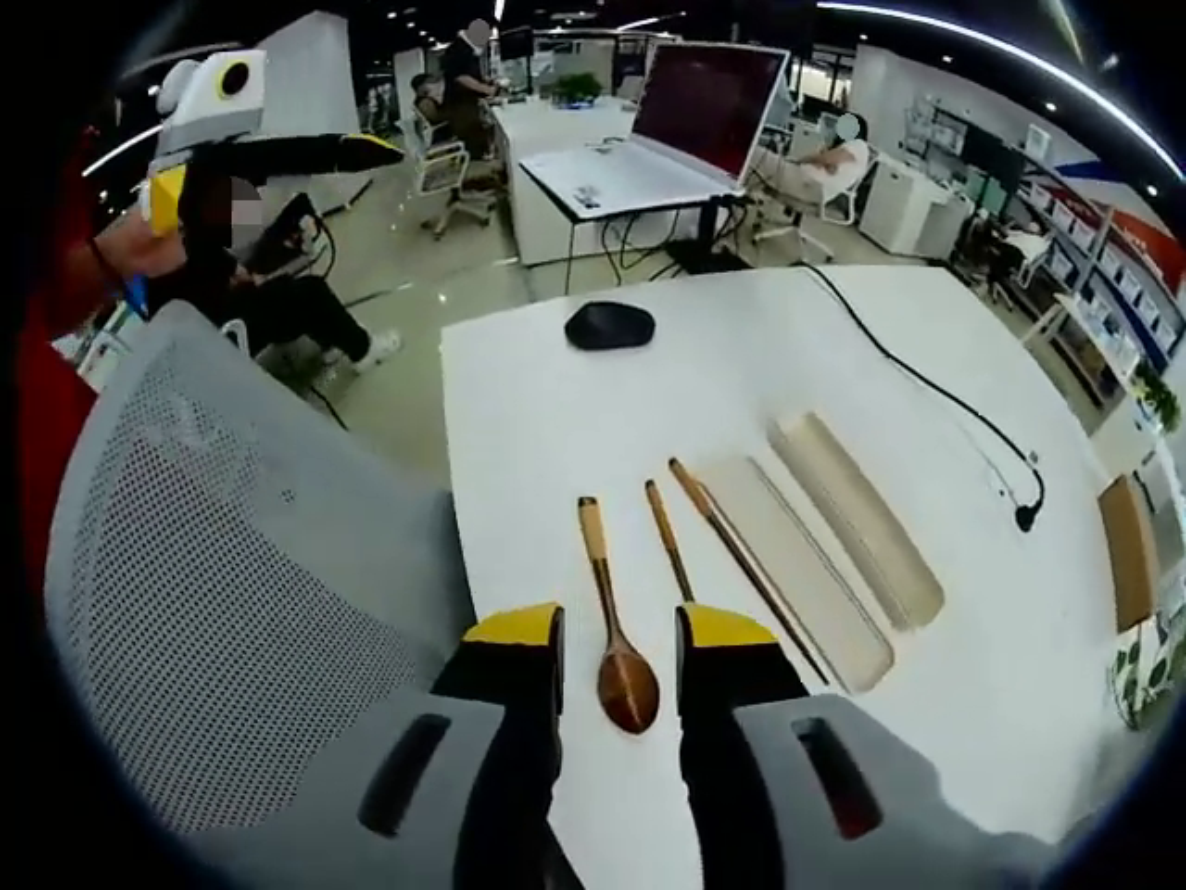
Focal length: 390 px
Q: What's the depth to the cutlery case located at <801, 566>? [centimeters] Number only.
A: 27.9
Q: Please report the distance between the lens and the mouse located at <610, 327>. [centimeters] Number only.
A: 42.0
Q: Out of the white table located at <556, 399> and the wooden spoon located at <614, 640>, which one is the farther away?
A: white table
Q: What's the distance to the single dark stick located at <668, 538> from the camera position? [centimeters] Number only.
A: 29.5
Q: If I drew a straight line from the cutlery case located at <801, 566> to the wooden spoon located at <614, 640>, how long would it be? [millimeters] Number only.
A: 159
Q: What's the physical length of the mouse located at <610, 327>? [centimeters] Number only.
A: 10.2
